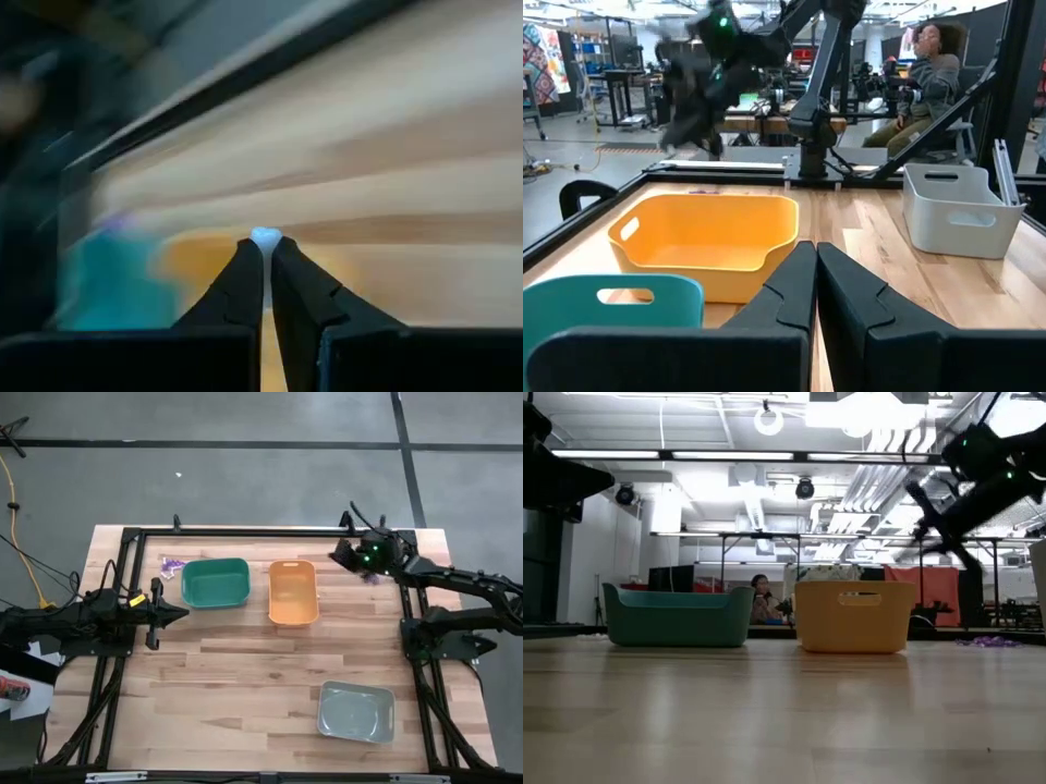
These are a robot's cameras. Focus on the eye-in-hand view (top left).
Input: Is the surface at (483, 271) more than 8 centimetres from where the picture was taken? Yes or no?
Output: Yes
Input: Determine the distance from the surface at (483, 271) to the surface at (180, 155). Report lengths in cm.
Output: 34.9 centimetres
Input: Please estimate how far the surface at (34, 35) lies from the surface at (186, 111). Report lengths in cm.
Output: 245.9 centimetres
Input: How much distance separates the camera from the surface at (339, 84)? Report lengths in cm.
Output: 26.7 centimetres
Input: Kindly provide the distance between the surface at (339, 84) and the surface at (78, 363). Report lengths in cm.
Output: 26.5 centimetres
Input: Of the surface at (78, 363) and the surface at (298, 35), which lies nearer to the camera?
Output: The surface at (78, 363)
Input: Estimate depth: the surface at (186, 111). Report lengths in cm.
Output: 43.6 centimetres
